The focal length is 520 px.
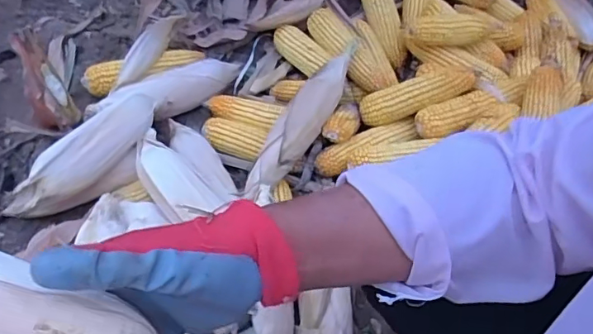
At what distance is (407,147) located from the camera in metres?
0.83

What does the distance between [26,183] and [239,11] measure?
0.57m

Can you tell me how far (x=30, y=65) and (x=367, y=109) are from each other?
1.725 ft

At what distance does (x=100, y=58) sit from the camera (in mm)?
1033

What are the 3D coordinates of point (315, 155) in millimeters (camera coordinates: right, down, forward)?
(33, -20, 888)

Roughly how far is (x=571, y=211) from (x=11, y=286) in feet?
1.04

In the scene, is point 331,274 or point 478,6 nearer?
point 331,274

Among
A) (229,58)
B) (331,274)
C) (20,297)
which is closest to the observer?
(20,297)

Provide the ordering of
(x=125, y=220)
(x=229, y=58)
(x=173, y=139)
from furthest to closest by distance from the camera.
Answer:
(x=229, y=58) > (x=173, y=139) > (x=125, y=220)

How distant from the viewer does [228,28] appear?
1.08 metres

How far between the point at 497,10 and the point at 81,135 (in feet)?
2.69

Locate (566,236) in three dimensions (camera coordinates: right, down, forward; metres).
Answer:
(0.175, 0.045, 0.339)

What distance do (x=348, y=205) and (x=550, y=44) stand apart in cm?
79.2

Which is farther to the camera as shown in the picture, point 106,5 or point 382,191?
point 106,5

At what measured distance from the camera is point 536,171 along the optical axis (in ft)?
1.12

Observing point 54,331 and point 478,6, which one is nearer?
point 54,331

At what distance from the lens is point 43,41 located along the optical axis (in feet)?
3.56

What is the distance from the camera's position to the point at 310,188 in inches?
34.60

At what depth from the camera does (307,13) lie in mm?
1020

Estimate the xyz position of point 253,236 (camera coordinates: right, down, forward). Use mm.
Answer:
(-25, 40, 296)

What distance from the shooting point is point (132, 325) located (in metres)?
0.27

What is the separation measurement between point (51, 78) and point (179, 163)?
0.22 m

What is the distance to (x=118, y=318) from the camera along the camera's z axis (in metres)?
0.27
